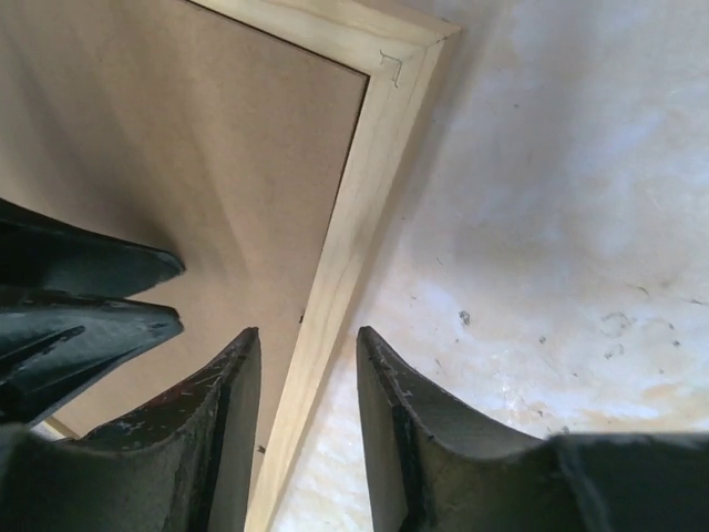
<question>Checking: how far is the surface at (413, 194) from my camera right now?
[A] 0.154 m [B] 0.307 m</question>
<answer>[A]</answer>
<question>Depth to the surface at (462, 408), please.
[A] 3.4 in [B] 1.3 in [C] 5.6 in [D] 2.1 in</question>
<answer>[A]</answer>
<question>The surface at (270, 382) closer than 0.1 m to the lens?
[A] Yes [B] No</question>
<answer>[B]</answer>
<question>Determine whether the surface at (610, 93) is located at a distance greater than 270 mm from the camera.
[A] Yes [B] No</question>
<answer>[B]</answer>
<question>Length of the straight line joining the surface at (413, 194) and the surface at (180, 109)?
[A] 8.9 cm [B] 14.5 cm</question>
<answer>[A]</answer>
